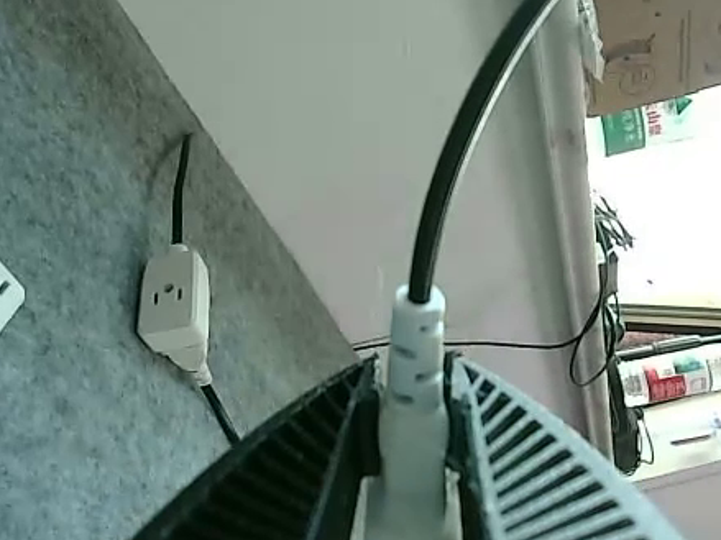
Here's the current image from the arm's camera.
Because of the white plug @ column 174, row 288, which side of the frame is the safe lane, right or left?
right
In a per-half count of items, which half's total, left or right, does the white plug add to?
left
